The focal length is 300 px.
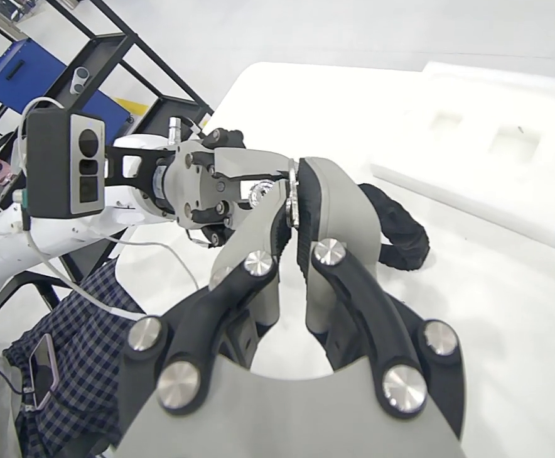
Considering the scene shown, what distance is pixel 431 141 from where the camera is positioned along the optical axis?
391 mm

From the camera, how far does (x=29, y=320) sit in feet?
6.278

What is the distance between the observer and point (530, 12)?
992 millimetres

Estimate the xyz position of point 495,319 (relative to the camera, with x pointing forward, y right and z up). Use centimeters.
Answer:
(32.4, 24.0, -10.3)

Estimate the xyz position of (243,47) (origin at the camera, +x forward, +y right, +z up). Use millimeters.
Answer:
(1950, -259, 1264)

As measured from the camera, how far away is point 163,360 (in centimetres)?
7.1

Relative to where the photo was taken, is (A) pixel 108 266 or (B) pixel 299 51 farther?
(B) pixel 299 51

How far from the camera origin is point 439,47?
1.163m

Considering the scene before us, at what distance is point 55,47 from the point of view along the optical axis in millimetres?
3772

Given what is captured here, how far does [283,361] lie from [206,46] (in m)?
2.494

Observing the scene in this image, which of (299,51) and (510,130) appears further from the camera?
(299,51)

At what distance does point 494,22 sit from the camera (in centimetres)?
106.8

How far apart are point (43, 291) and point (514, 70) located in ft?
5.729

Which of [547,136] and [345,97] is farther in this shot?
[345,97]

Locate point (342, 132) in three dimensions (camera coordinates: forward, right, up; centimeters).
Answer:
(51.0, 11.1, 16.9)

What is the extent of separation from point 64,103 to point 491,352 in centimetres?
121.8

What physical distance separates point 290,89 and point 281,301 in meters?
0.436

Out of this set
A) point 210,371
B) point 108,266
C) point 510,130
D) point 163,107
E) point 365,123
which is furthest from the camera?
point 163,107

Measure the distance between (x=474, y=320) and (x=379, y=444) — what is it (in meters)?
0.353

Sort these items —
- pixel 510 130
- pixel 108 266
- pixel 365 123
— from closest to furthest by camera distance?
pixel 510 130, pixel 365 123, pixel 108 266

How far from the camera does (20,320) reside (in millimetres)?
1965

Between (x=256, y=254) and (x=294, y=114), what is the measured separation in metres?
0.553

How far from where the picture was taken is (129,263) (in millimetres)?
664
